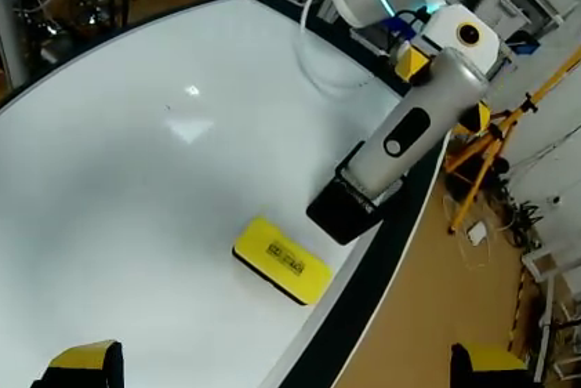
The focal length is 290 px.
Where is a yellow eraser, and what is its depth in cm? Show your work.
Position in the image: (262, 249)
Endpoints: (243, 232), (323, 292)
Apparent size = √((323 − 243)² + (292 − 232)²) = 100 px
True size ≈ 11.0 cm
Depth = focal length × true size / apparent size = 290 × 11.0 / 100 = 31.9 cm
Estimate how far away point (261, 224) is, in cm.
32.8
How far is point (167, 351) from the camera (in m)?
0.259
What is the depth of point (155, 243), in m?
0.300
